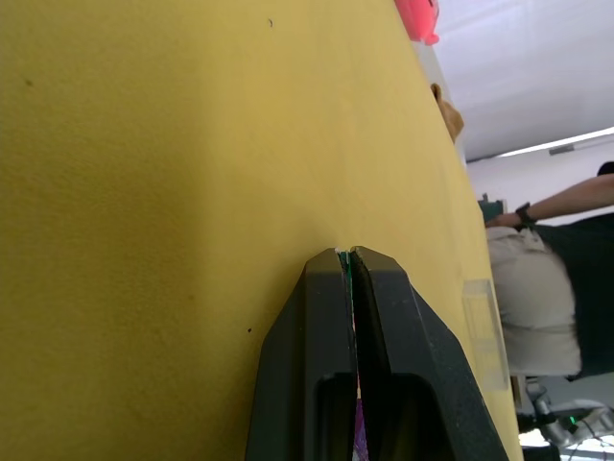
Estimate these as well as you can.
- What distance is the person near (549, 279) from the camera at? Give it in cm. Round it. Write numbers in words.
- ninety centimetres
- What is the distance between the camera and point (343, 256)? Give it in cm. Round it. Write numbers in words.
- ten centimetres
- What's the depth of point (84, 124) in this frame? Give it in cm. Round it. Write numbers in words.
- seven centimetres
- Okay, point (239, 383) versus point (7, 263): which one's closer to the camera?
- point (7, 263)
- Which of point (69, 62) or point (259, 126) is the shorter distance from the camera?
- point (69, 62)
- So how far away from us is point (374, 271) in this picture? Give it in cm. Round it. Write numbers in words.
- eight centimetres
